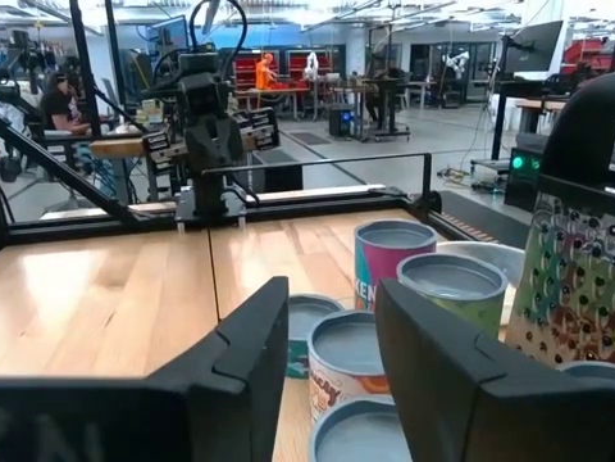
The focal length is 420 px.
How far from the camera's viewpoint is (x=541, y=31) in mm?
3456

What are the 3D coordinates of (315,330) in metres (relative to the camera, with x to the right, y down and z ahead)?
(0.005, 0.061, 0.255)

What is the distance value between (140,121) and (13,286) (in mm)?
1738

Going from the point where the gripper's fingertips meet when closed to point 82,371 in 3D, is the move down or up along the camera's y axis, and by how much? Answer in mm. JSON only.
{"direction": "down", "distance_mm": 108}

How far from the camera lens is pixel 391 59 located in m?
5.105

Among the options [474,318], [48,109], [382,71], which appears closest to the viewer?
[474,318]

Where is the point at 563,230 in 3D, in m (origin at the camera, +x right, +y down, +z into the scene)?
(0.162, 0.000, 0.267)

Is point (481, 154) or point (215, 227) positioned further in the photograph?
point (481, 154)

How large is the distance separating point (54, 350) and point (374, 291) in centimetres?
31.9

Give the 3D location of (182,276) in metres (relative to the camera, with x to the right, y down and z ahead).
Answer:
(-0.167, 0.061, 0.549)

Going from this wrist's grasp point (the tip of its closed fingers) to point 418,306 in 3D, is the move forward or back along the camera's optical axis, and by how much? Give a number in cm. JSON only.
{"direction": "back", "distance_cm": 2.2}

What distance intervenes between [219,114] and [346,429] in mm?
465

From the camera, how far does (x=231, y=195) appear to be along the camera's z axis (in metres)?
0.785

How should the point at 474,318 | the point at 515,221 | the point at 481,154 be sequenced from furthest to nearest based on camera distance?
1. the point at 481,154
2. the point at 515,221
3. the point at 474,318

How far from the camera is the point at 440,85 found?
17.142 feet

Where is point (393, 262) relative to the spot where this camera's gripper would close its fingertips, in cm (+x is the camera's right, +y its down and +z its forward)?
(5.5, 0.4, 18.8)

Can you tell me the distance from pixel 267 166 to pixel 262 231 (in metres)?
1.811

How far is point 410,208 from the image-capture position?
2.511 feet

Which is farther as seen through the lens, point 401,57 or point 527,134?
point 401,57

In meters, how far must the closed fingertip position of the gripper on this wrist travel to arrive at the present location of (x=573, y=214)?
0.219

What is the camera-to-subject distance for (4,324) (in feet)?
1.458

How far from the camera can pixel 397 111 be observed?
531.3 centimetres

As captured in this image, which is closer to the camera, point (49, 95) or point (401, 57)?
point (49, 95)

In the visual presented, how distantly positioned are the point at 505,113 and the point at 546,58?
2.428ft

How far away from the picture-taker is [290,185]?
2552mm

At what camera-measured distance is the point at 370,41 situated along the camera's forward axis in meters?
5.055

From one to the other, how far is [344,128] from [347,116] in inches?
6.47
